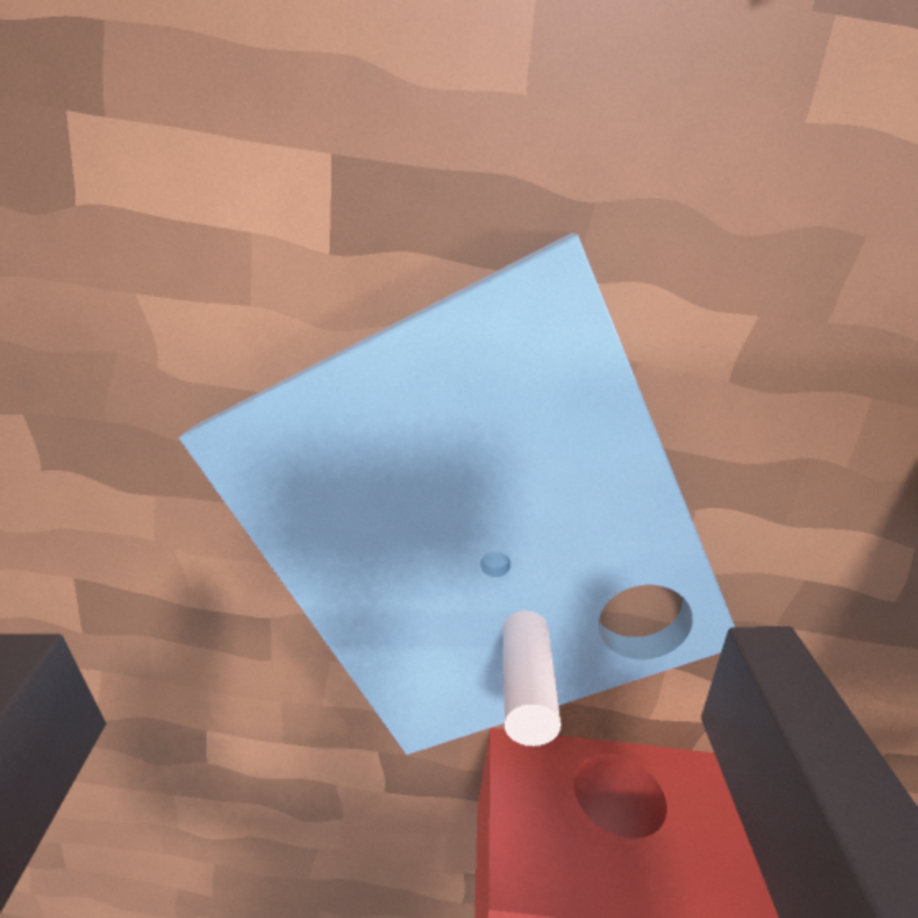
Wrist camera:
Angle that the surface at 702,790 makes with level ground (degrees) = 90°
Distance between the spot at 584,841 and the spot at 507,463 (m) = 0.107 meters
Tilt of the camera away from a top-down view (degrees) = 24°
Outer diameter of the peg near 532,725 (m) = 0.013 meters
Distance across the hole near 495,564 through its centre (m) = 0.008 meters
